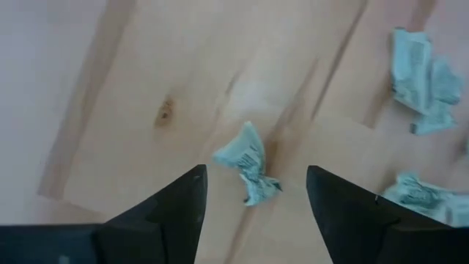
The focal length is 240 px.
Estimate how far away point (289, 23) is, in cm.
13.6
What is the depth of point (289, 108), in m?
0.14
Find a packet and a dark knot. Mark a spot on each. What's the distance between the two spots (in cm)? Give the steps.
Packet: pixel (249, 163), depth: about 14.2 cm
Dark knot: pixel (165, 112), depth: about 13.3 cm
Offset across the image: about 5.6 cm
Depth offset = 14.2 - 13.3 = 0.9 cm
Straight-line distance = sqrt(offset across the image^2 + depth offset^2) = sqrt(5.6^2 + 0.9^2) = 5.7 cm
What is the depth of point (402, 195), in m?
0.16
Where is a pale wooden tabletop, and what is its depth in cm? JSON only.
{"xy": [146, 66], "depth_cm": 12.7}
